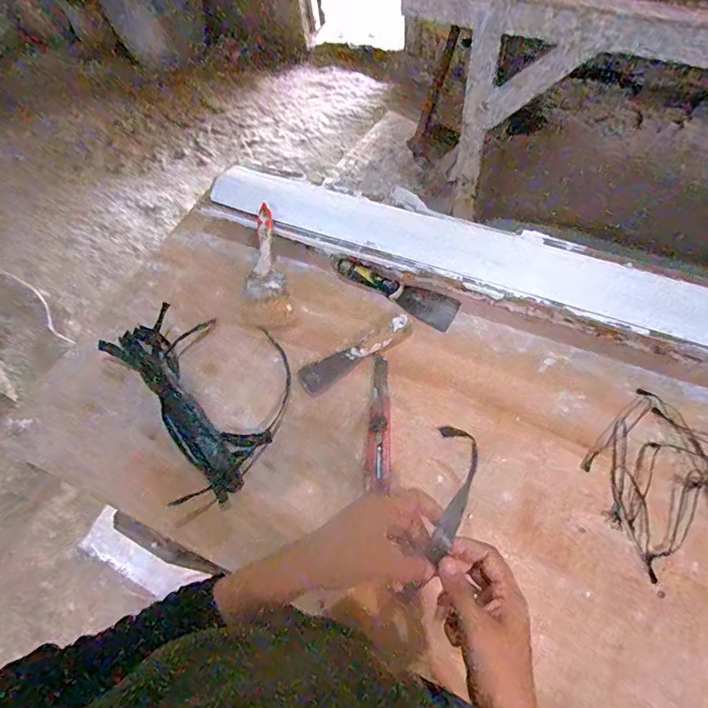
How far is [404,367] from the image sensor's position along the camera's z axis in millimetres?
621

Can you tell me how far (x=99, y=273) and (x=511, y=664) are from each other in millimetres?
1971

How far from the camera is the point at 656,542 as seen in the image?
0.501m

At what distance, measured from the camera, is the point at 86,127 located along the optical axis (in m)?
2.154

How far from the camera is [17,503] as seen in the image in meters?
1.415

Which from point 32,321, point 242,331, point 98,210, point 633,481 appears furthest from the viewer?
point 98,210

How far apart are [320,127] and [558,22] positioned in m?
1.253

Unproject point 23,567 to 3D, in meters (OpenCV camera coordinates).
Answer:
(-0.914, 0.591, 1.266)

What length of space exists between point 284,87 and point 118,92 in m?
0.781

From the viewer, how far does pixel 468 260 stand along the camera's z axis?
0.692 metres

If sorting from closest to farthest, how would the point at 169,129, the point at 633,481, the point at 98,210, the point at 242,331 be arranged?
1. the point at 633,481
2. the point at 242,331
3. the point at 98,210
4. the point at 169,129

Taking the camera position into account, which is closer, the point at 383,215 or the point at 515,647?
the point at 515,647

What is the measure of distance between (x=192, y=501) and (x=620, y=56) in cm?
135.3

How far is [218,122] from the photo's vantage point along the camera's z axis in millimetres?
2188

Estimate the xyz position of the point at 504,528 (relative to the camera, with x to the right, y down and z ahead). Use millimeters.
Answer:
(171, 199, 522)

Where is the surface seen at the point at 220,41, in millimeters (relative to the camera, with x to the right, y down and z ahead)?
(-666, -1558, 2282)

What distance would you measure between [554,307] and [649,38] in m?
0.914

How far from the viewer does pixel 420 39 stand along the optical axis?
2.040 m

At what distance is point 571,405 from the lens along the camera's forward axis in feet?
1.927

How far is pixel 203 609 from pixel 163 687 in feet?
0.169

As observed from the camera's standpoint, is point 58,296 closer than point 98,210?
Yes

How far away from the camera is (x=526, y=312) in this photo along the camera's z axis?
2.114ft

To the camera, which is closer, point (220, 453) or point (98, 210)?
point (220, 453)
